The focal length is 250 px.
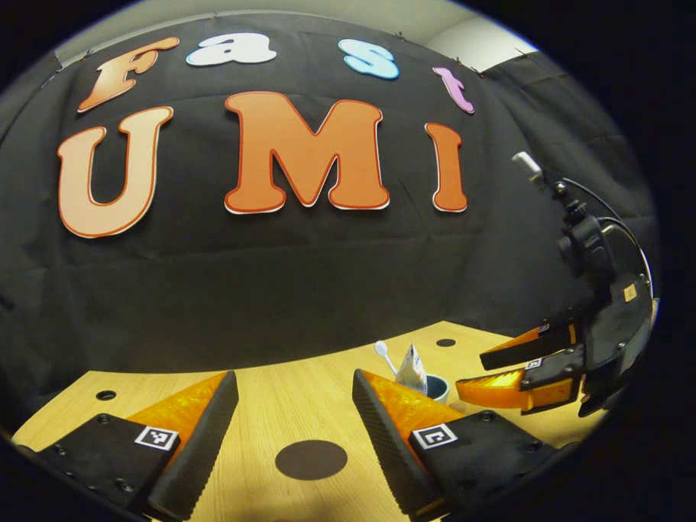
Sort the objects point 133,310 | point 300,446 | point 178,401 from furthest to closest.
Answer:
1. point 133,310
2. point 300,446
3. point 178,401

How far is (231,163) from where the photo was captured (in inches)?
15.83

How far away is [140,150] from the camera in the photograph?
0.30 meters

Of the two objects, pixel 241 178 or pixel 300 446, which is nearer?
pixel 300 446

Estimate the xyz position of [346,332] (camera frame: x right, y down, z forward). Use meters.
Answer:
(0.001, 0.202, 0.588)

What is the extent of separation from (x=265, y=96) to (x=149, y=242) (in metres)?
0.43

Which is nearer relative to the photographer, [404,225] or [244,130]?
[244,130]

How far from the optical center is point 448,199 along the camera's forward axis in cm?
67.1

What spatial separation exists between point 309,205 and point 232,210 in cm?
15.6

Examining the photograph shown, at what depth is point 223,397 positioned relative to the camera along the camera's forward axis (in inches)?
3.71

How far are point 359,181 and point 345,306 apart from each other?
33.1 cm

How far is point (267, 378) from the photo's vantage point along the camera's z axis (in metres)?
0.45

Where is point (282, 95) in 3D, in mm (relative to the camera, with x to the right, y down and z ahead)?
(-117, -424, 414)

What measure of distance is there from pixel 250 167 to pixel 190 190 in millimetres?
129

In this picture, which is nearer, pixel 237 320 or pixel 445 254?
pixel 237 320

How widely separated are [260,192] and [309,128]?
0.651 feet

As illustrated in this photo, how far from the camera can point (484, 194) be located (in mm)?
754

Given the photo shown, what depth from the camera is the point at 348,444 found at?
0.27 m

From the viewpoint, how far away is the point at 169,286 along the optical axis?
1.262 ft

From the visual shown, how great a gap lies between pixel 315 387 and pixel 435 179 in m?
0.66

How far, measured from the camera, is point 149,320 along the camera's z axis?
369 mm

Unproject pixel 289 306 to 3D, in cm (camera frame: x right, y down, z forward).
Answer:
(-12.3, 11.1, 50.8)

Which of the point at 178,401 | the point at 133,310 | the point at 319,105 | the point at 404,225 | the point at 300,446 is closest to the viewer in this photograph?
the point at 178,401
